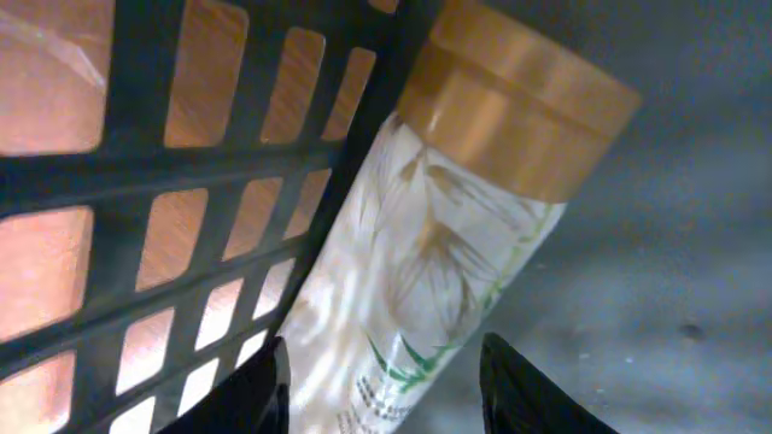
<question>From the hand camera, give the gold cap near (508, 104)'s vertical offset from the gripper centerline. [meters] No need to be exact.</question>
<answer>Up: 0.06 m.</answer>
<question>Test item: indicate whether the gold cap near (508, 104) is located left or right of the gripper.</question>
<answer>Right.</answer>
